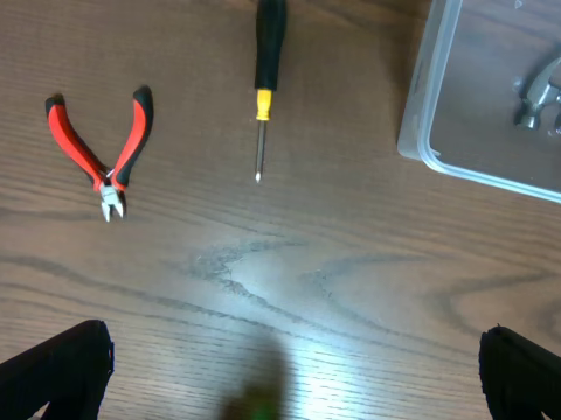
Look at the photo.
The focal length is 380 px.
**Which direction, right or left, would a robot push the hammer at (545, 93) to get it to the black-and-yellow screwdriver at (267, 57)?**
left

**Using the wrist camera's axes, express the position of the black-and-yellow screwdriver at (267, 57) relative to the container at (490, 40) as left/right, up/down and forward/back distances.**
18.2 cm left, 1.8 cm down, 0.8 cm back

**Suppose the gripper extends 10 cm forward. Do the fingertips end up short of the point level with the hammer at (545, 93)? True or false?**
true

